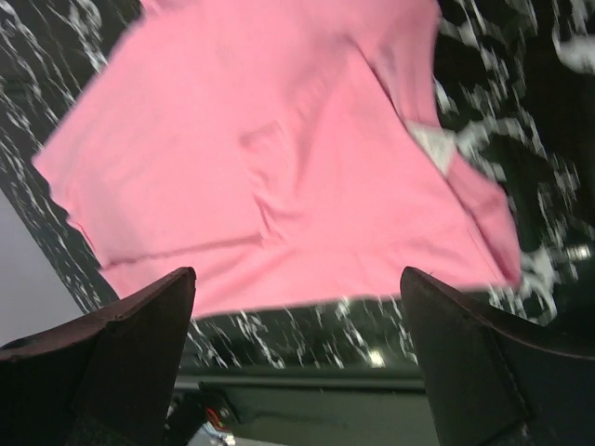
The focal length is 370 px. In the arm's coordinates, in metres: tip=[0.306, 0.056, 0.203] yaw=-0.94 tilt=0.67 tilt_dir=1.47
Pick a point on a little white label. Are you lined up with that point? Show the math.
Little white label: pixel (432, 143)
Where the gripper would land if lowered straight down: (415, 165)
Error right in the image ≈ 0.009 m
Error up in the image ≈ 0.018 m
Image right, in the arm's axes = (cos(yaw), sin(yaw)) = (cos(-0.94), sin(-0.94)) = (0.590, -0.808)
Image up, in the arm's axes = (-sin(yaw), cos(yaw)) = (0.808, 0.590)
Move = error right · image right + error up · image up = 0.009 · (0.590, -0.808) + 0.018 · (0.808, 0.590) = (0.020, 0.003) m
Target = tip + move = (0.306, 0.056) + (0.020, 0.003) = (0.326, 0.059) m
Length of the move = √(0.020² + 0.003²) = 0.02022 m
Lined up (within 0.02 m)? 0.02022 ≥ 0.02, so no
